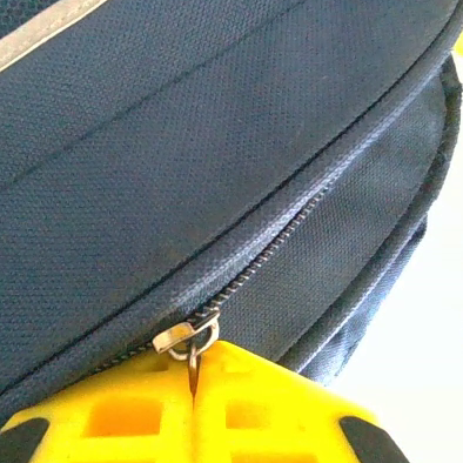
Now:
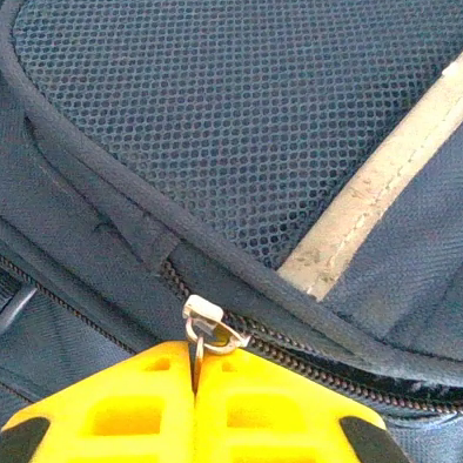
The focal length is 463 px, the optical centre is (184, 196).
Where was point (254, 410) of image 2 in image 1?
on the gripper
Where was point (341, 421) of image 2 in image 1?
on the gripper
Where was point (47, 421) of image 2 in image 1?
on the gripper
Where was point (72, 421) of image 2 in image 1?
on the gripper
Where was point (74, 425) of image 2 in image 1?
on the gripper
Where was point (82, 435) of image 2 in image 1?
on the gripper
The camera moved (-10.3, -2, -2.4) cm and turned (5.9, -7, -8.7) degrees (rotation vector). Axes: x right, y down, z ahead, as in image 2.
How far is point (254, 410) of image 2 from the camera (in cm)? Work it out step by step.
In image 1: it moves with the camera, so can't triangulate
Depth ≈ 7.1 cm
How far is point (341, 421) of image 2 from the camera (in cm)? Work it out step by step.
In image 1: it moves with the camera, so can't triangulate
Depth ≈ 6.1 cm
